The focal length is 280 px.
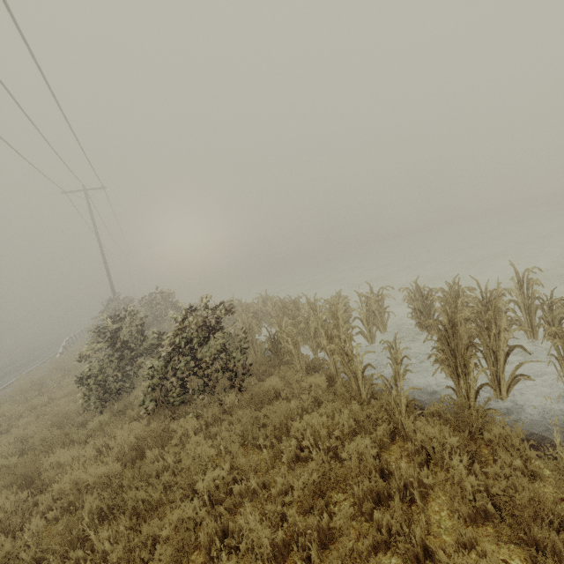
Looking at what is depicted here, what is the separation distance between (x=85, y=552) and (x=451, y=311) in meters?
6.74

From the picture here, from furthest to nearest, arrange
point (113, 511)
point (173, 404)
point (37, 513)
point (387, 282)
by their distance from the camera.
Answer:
point (387, 282) > point (173, 404) > point (37, 513) > point (113, 511)

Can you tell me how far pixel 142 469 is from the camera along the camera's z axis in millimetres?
4711

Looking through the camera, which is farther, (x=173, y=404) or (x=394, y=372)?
(x=173, y=404)

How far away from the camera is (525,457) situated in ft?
11.0

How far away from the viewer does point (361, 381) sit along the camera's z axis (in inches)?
218

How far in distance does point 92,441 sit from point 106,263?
18090mm

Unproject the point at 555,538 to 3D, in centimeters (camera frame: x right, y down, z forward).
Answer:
(246, 231, 254)

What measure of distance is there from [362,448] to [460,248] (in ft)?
88.9

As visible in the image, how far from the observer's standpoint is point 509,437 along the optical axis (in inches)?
141

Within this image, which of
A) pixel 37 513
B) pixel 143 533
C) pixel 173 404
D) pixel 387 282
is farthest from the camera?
pixel 387 282

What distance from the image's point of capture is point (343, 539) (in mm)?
3141

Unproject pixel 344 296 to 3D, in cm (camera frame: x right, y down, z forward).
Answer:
(263, 62, 1195)

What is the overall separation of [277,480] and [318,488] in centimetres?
65

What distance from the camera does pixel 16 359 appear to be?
27641mm

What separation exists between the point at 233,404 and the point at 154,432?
1710 mm

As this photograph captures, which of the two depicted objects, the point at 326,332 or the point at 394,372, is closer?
the point at 394,372

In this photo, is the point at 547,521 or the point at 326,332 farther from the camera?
the point at 326,332

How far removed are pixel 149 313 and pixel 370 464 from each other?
56.9 feet

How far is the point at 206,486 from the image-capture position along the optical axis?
4.16 m

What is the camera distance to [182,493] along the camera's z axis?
445cm

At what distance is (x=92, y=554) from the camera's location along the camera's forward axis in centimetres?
368
